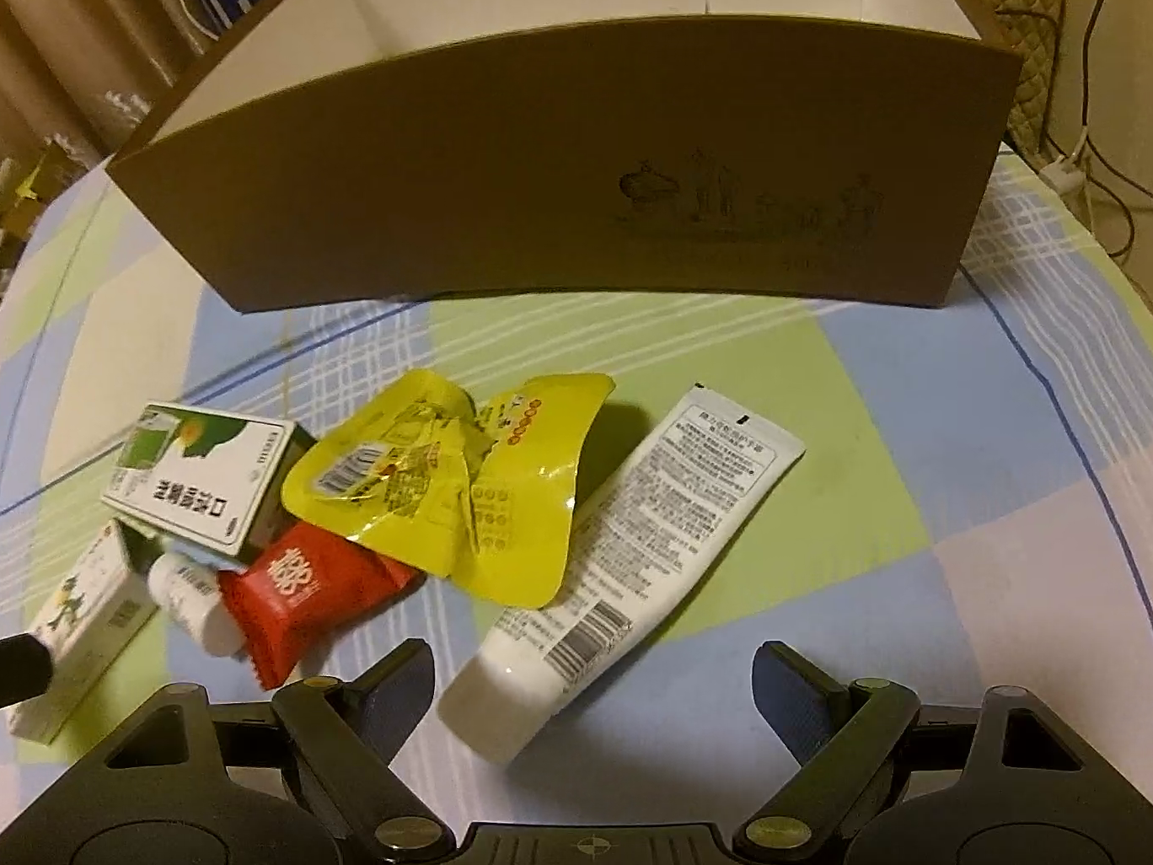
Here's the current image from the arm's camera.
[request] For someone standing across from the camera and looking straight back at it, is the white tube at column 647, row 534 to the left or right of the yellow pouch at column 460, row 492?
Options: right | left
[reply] left
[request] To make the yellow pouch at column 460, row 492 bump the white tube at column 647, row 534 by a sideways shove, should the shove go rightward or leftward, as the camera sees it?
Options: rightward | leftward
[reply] rightward
